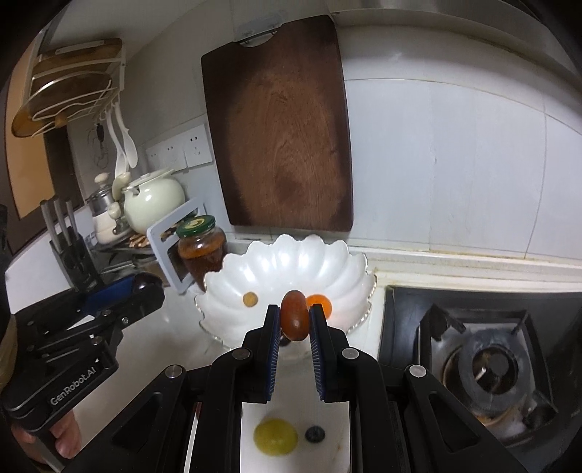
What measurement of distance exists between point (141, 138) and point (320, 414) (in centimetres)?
75.7

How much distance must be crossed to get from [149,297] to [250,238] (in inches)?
16.16

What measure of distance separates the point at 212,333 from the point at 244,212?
0.868 ft

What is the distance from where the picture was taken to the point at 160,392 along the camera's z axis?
49mm

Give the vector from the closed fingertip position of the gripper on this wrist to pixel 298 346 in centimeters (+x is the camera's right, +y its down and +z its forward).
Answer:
(0.5, 10.1, 17.0)

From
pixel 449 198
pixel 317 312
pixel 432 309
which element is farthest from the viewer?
pixel 449 198

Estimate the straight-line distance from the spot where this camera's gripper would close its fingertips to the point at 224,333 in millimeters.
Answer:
221

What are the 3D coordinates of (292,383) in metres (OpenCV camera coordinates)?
(-0.002, 0.176, 0.259)

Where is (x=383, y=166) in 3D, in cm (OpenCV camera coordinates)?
(15.0, -14.0, 33.9)

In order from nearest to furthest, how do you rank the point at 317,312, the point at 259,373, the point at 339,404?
the point at 259,373 → the point at 317,312 → the point at 339,404

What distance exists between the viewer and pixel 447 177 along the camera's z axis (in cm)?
30.1

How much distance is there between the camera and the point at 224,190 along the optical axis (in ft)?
1.461

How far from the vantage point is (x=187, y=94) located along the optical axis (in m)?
0.374

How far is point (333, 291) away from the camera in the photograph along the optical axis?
38.9cm

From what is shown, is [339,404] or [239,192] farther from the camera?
[239,192]

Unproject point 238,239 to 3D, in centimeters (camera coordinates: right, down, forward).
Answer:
(-13.8, -2.7, 54.9)

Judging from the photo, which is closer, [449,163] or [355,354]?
[355,354]

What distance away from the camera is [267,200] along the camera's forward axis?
42.1cm

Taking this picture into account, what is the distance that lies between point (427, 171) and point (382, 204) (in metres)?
0.103

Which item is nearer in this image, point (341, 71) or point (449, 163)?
point (341, 71)

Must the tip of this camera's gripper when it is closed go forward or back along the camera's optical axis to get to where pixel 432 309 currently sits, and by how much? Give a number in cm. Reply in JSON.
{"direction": "forward", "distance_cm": 12.1}

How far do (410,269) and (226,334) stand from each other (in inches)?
14.00

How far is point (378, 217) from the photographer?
0.391m

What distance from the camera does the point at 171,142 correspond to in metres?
0.452

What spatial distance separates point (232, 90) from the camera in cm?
32.2

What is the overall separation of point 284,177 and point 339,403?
0.362 m

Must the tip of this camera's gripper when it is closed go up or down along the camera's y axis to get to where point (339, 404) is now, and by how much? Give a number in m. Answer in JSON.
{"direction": "down", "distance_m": 0.151}
